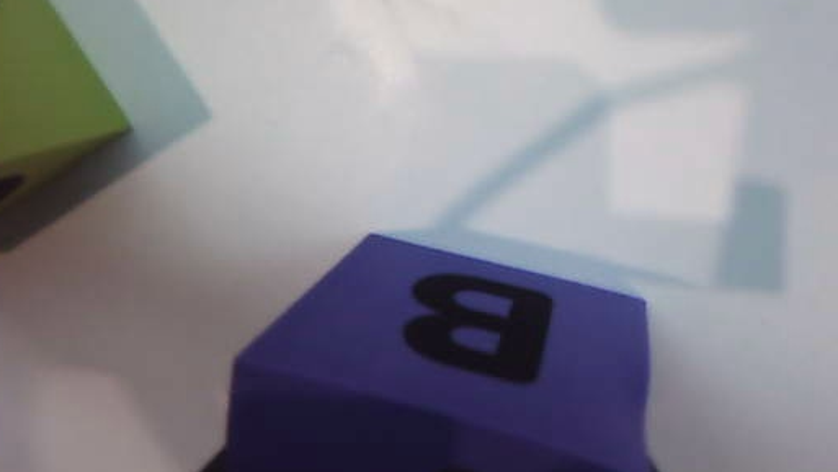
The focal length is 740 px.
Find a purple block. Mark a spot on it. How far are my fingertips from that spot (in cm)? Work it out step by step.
Where the fingertips would meet: pixel (439, 455), depth ≈ 9.6 cm
Purple block: pixel (443, 404), depth ≈ 8.1 cm
Forward = object depth - fingertip depth = 8.1 - 9.6 = -1.5 cm
Right of the fingertips ≈ 0.2 cm
Down from the fingertips ≈ -1.1 cm
Total distance = √(forward² + right² + down²) = √((-1.5)² + 0.2² + (-1.1)²) = 1.9 cm
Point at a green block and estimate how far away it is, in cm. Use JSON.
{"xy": [48, 106], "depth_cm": 11.7}
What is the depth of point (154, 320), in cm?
14.3
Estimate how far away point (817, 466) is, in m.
0.130
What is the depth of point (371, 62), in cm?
12.5
